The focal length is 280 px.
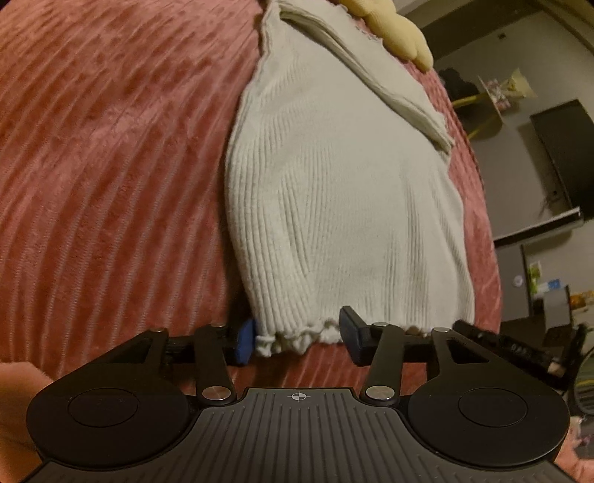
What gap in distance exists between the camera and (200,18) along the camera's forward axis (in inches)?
6.64

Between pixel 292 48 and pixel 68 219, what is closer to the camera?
pixel 68 219

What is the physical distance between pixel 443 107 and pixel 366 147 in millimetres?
561

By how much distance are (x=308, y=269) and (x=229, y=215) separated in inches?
2.30

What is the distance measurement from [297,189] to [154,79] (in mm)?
121

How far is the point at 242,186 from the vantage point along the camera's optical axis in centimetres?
15.0

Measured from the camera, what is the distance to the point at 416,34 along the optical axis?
56.6cm

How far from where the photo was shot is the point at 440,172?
0.38 meters

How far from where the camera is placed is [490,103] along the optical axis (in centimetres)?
165.7

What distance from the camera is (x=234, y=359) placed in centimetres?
9.7

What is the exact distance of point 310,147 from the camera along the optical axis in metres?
0.19

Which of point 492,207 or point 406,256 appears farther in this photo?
point 492,207

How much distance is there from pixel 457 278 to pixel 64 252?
39.1 cm

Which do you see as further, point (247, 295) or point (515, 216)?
point (515, 216)

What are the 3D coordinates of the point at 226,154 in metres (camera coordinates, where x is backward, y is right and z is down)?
(-0.150, -0.041, -0.053)

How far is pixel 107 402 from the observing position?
48mm

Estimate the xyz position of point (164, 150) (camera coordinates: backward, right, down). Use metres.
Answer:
(-0.130, -0.071, -0.051)

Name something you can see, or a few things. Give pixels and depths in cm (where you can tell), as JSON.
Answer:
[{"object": "white ribbed sweater", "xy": [334, 207], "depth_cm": 19.3}, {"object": "pink ribbed bedspread", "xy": [111, 167], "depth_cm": 11.3}, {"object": "dark screen", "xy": [564, 156]}]
